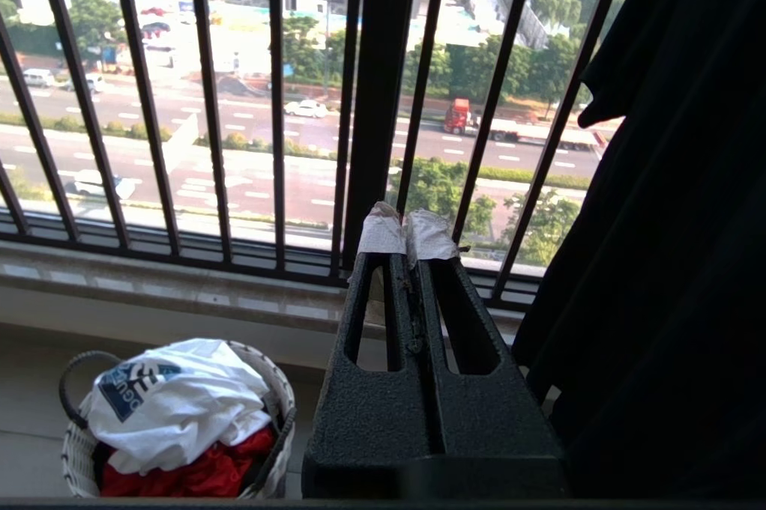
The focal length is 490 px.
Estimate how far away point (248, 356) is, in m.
0.94
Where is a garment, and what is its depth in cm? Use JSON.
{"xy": [181, 405], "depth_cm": 76.7}
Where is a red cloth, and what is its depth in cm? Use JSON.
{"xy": [196, 476], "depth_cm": 75.1}
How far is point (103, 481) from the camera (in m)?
0.81
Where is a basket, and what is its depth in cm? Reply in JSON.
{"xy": [79, 457], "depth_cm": 81.8}
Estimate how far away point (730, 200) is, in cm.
39.3
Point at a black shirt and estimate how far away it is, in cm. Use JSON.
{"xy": [706, 269], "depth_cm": 41.0}
